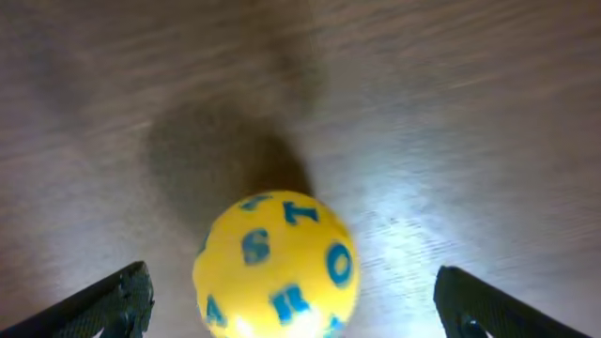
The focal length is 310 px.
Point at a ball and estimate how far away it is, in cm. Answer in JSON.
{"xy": [276, 270], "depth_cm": 9.5}
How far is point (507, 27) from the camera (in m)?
0.130
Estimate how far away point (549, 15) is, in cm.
13.0
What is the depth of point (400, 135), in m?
0.145
